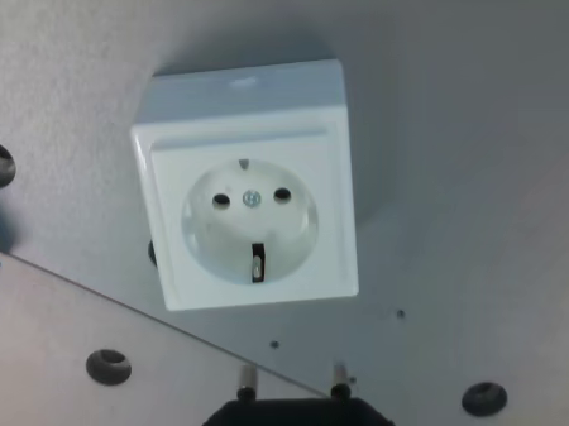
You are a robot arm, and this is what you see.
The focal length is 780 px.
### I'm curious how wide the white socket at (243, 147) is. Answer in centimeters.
I'd say 6 centimeters.

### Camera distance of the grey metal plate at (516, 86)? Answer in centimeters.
Roughly 25 centimeters from the viewpoint.

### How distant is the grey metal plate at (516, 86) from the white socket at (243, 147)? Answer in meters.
~0.10 meters

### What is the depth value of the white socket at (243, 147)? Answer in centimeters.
Its depth is about 21 centimeters.

